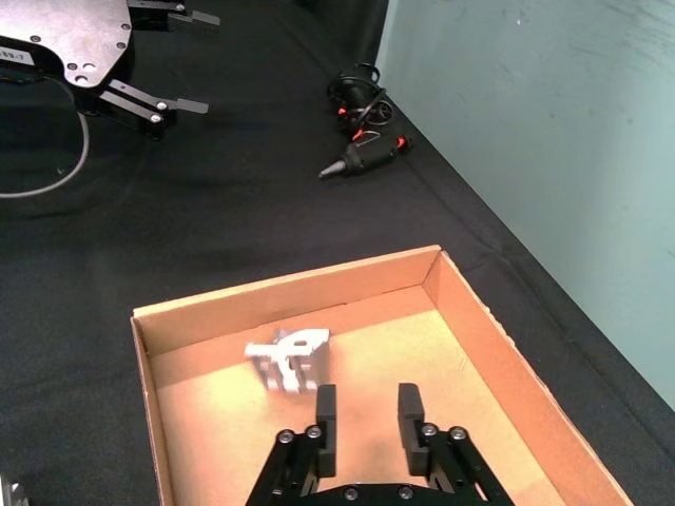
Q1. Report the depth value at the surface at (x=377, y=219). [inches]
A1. 14.2 in, roughly.

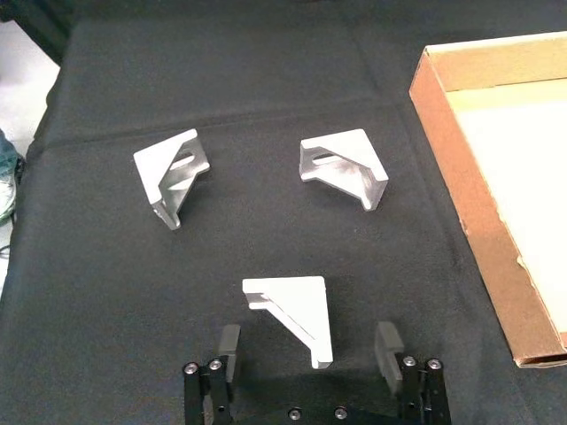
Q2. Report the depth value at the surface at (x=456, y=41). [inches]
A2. 11.7 in, roughly.

